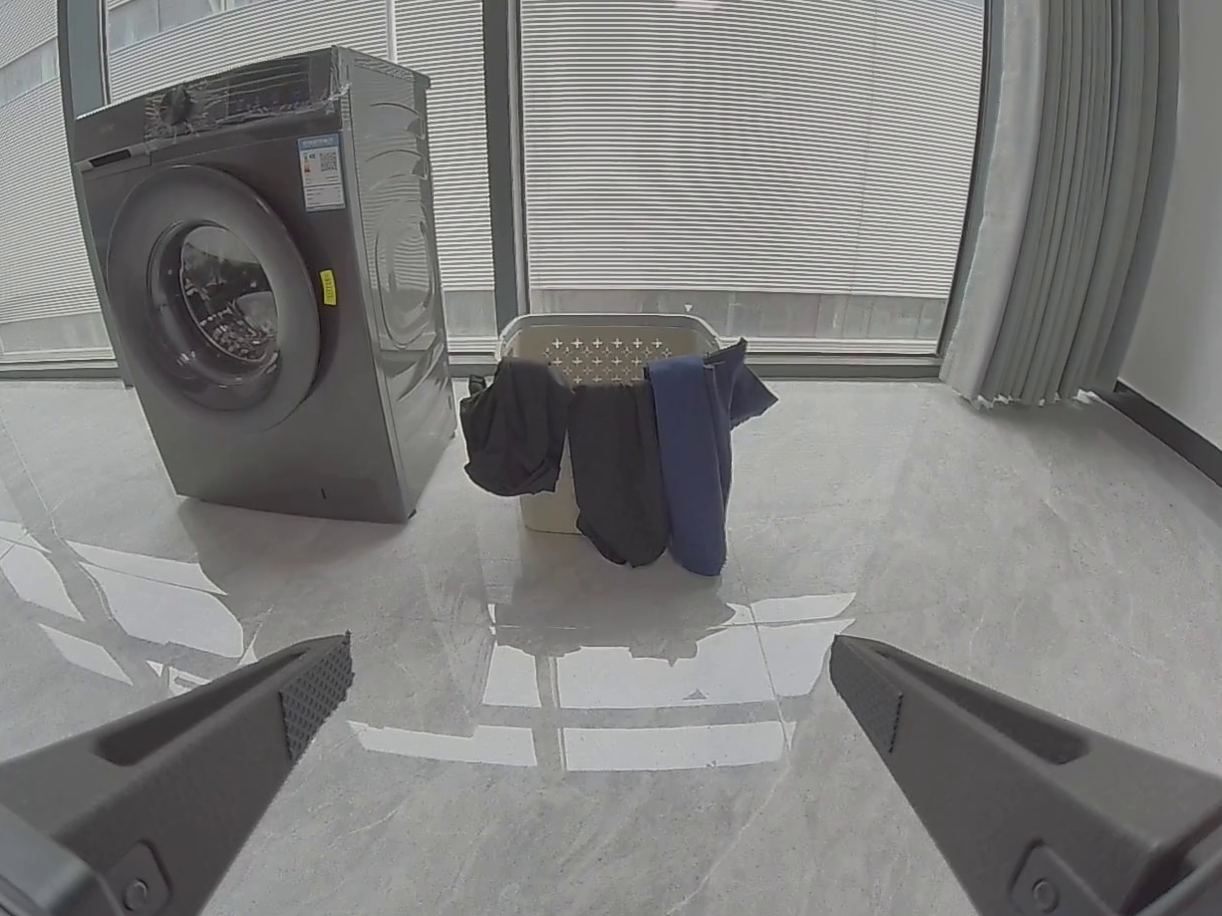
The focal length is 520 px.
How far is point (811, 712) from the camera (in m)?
0.591
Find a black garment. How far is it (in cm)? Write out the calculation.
Position in the image: (614, 422)
Opposite edges: (573, 480), (659, 470)
Size in pixels = √((659 − 573)² + (480 − 470)²) = 87 px
True size ≈ 13.7 cm
Depth = focal length × true size / size in pixels = 520 × 13.7 / 87 = 81.9 cm
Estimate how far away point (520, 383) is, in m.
0.773
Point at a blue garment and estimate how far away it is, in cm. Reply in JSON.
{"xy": [701, 395], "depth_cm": 75.9}
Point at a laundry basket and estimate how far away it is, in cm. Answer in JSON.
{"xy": [594, 347], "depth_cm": 103.0}
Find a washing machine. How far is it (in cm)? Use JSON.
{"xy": [262, 198], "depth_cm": 67.0}
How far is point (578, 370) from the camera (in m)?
1.049
